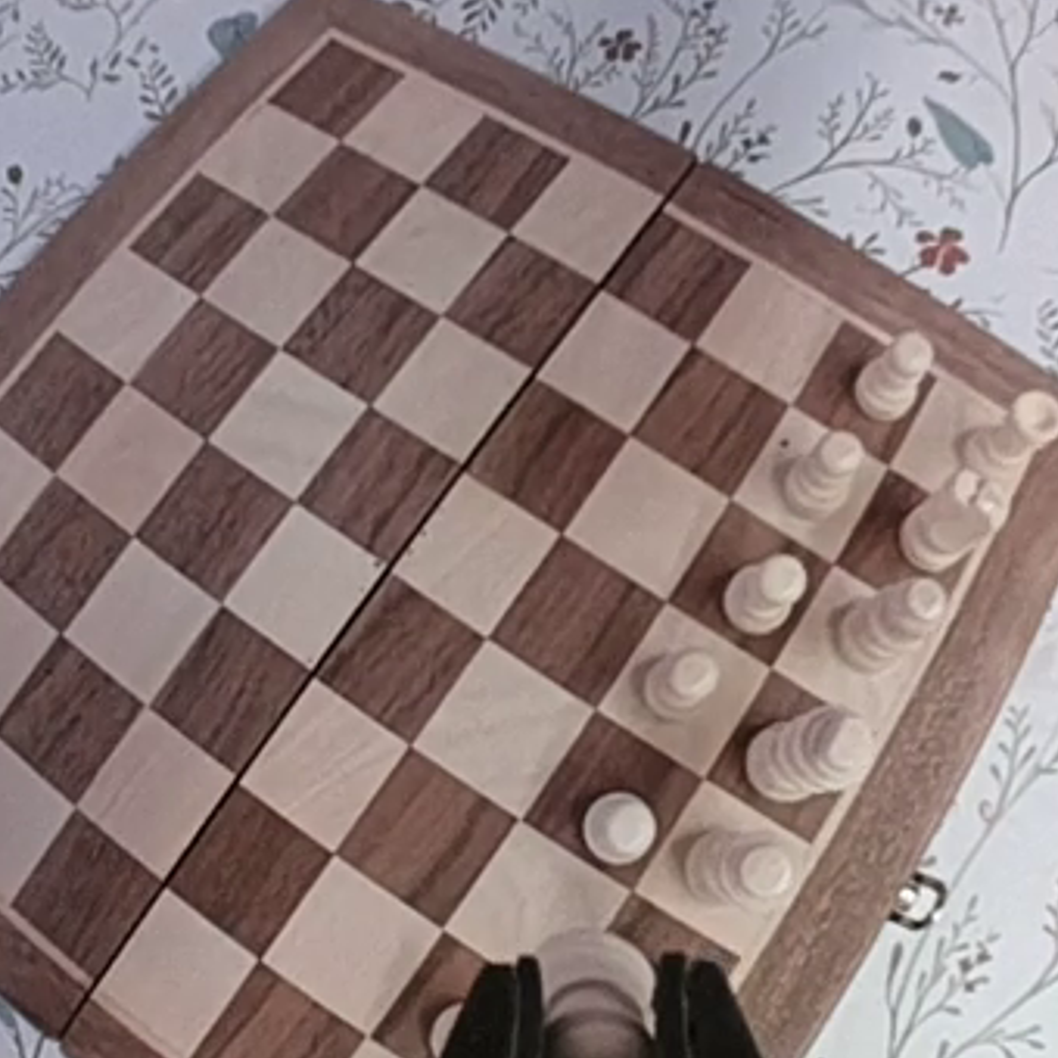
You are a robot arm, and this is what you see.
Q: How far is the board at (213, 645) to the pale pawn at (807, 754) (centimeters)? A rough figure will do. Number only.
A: 14
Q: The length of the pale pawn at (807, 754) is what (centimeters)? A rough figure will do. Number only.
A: 3
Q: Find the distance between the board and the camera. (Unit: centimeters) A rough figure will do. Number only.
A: 24
